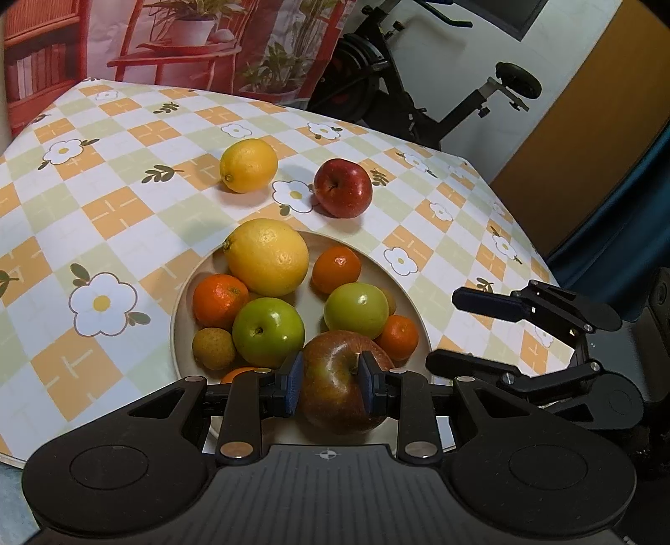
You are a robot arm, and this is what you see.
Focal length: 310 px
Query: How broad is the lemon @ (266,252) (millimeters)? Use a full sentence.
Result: From the image, the width of the lemon @ (266,252) is estimated at 60 millimeters.
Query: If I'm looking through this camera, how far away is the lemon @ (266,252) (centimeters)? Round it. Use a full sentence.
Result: In camera coordinates, the lemon @ (266,252) has a depth of 20 centimeters.
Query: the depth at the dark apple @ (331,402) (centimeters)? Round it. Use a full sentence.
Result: The range from the camera to the dark apple @ (331,402) is 15 centimeters.
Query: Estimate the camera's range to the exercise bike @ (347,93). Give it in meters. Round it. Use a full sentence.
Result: Seen from the camera, the exercise bike @ (347,93) lies at a depth of 1.26 meters.
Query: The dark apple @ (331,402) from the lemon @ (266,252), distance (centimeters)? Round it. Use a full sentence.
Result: The vector from the dark apple @ (331,402) to the lemon @ (266,252) has a length of 11 centimeters.
